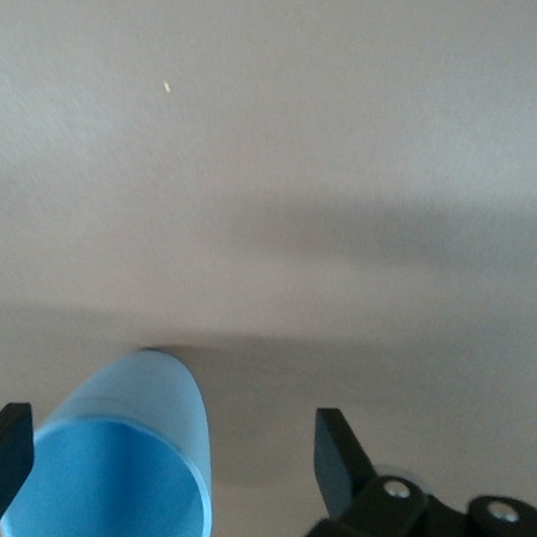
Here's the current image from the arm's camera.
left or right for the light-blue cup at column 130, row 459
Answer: Left.
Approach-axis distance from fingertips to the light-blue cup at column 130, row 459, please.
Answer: 85 millimetres.
